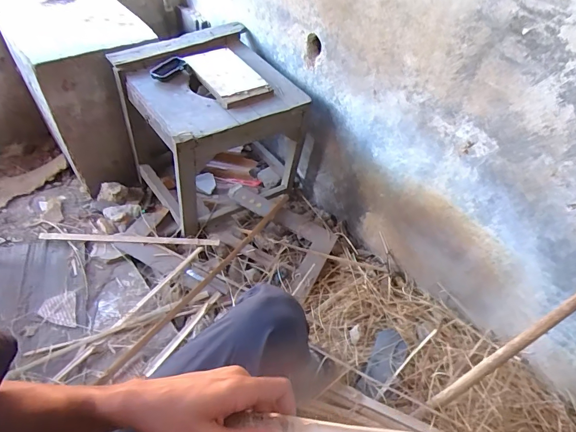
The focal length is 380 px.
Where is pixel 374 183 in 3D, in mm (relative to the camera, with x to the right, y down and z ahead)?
(260, -97, 1150)

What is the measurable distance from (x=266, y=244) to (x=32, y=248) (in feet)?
2.305

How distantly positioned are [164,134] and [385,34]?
0.611 m

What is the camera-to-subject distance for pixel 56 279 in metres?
1.107

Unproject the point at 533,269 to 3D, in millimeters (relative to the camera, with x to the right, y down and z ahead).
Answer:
(556, 122, 868)

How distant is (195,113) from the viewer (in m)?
1.013

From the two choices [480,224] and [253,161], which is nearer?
[480,224]

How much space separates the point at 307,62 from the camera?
3.740ft

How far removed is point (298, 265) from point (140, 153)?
2.184 ft

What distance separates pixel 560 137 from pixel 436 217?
36.8 cm

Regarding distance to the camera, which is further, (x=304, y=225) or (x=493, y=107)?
(x=304, y=225)

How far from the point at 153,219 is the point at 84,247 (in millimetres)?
215

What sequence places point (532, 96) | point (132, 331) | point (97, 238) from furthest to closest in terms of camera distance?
point (97, 238), point (132, 331), point (532, 96)

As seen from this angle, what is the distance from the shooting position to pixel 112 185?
4.305ft

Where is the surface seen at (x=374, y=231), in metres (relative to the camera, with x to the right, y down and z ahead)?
(0.278, 0.049, 1.236)

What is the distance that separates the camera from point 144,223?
1.234 m

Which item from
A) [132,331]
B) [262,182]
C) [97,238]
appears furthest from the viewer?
[262,182]

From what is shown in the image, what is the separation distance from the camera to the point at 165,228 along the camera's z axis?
1250 millimetres

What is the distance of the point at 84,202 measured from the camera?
1.286 metres

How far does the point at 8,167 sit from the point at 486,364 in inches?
61.36

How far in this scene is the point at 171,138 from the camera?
95.1 centimetres

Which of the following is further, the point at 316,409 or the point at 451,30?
the point at 316,409

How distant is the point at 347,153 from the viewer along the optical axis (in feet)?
3.879
